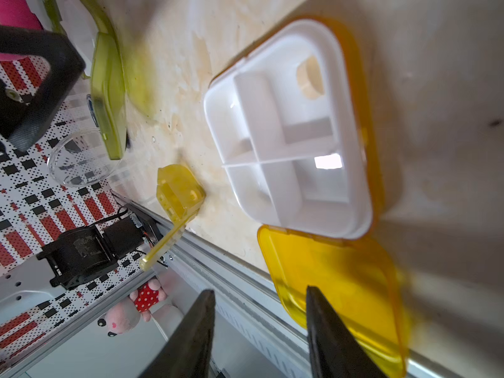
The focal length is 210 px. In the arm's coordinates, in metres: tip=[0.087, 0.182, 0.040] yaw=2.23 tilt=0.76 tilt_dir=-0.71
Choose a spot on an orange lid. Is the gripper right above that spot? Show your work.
Orange lid: pixel (339, 285)
Going straight down, the gripper lands at: (301, 257)
Gap right in the picture ≈ 0.022 m
Gap up in the picture ≈ -0.003 m
Picture right, in the arm's axes = (cos(yaw), sin(yaw)) = (cos(2.23), sin(2.23)) = (-0.612, 0.790)
Picture up, in the arm's axes = (-sin(yaw), cos(yaw)) = (-0.790, -0.612)
Move = gap right · picture right + gap up · picture up = 0.022 · (-0.612, 0.790) + (-0.003) · (-0.790, -0.612) = (-0.011, 0.019) m
New position = tip + move = (0.087, 0.182) + (-0.011, 0.019) = (0.076, 0.201) m
Distance to move = √((-0.011)² + 0.019²) = 0.022 m
Lined up (within 0.02 m)? 0.022 ≥ 0.02, so no
